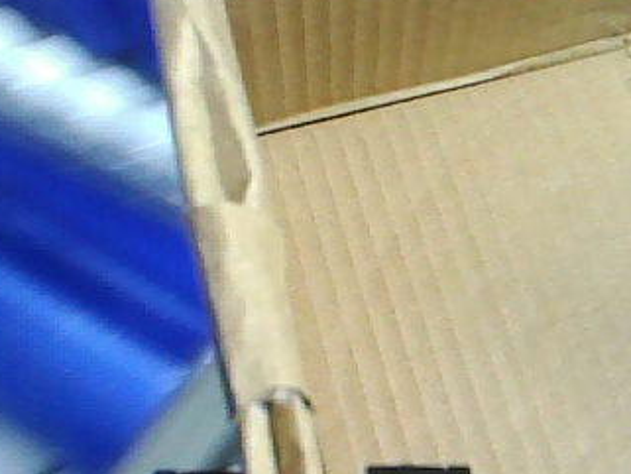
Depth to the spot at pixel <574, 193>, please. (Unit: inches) Approximately 12.7 in.
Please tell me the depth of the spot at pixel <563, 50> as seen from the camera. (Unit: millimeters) It's about 333 mm away.
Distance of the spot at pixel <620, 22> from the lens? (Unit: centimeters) The depth is 32.8 cm.
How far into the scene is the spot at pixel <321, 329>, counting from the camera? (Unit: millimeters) That's 301 mm.
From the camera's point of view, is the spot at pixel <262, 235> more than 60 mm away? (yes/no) yes
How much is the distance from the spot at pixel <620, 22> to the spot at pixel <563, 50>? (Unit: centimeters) Around 2.0 cm.
